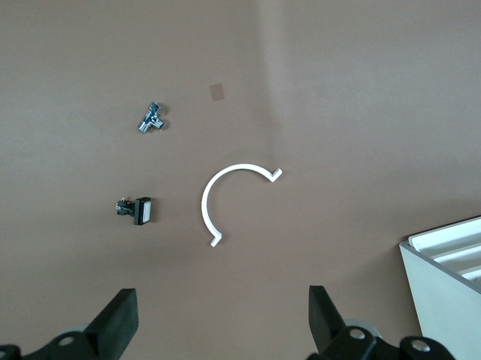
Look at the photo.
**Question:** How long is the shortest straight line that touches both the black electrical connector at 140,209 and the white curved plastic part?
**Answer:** 0.100 m.

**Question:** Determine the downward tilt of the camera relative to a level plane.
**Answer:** 83 deg.

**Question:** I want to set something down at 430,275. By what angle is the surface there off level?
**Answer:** 86 deg.

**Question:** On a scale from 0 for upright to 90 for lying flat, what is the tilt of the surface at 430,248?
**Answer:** 85 deg.

